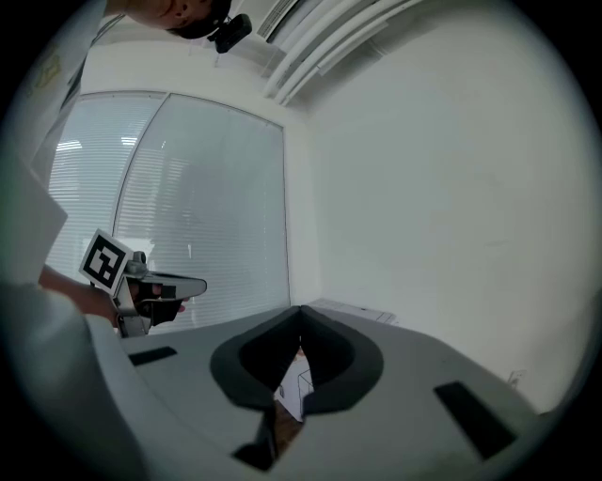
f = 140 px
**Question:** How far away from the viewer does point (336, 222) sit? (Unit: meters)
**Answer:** around 0.99 meters

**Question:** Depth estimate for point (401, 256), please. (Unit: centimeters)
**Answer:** around 63 centimeters

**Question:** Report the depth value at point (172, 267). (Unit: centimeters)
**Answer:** around 59 centimeters

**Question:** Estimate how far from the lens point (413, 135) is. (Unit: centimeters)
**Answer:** around 53 centimeters

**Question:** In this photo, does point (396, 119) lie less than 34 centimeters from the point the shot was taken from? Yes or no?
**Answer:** no

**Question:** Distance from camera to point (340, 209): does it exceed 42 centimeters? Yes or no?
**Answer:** yes

